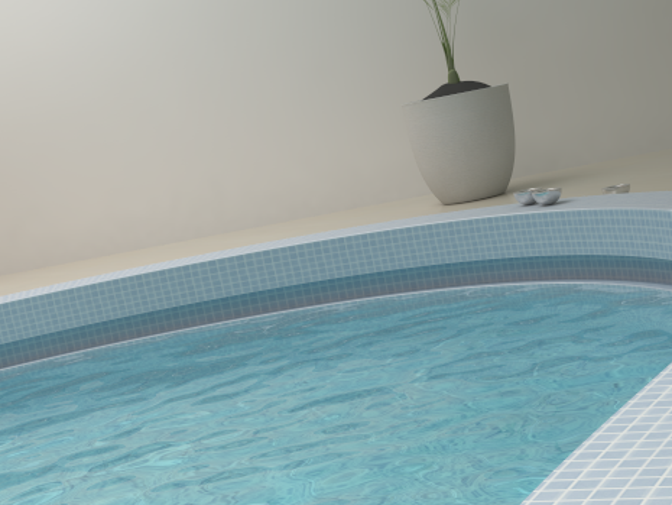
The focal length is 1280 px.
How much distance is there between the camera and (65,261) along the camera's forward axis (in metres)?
9.16

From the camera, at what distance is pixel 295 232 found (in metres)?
7.99

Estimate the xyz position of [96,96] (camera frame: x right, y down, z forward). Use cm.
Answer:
(-165, -108, 897)

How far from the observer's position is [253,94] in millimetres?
8831

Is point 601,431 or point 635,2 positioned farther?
point 635,2

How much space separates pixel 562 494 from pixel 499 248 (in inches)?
160

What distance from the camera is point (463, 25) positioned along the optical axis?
8.59 meters

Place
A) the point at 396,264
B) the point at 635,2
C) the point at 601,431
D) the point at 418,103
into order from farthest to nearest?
the point at 635,2
the point at 418,103
the point at 396,264
the point at 601,431

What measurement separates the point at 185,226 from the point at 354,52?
66.4 inches

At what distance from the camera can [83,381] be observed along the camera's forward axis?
5.76 m

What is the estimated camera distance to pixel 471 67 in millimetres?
8621

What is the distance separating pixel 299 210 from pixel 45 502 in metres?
5.21

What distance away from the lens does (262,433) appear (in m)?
4.12

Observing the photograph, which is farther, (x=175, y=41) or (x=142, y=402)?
(x=175, y=41)

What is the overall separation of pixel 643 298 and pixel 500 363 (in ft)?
2.98

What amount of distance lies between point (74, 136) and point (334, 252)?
3277 mm

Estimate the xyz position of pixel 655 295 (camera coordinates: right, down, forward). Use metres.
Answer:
(1.26, 0.17, 5.01)

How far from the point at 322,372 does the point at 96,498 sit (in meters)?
1.31

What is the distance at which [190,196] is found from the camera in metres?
8.98

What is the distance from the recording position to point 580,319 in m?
4.87

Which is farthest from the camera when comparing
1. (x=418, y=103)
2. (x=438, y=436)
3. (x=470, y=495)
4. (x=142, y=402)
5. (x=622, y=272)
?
(x=418, y=103)

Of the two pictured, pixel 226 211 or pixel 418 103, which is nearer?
pixel 418 103

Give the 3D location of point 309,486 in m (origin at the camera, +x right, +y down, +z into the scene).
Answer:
(-0.07, 0.63, 3.42)
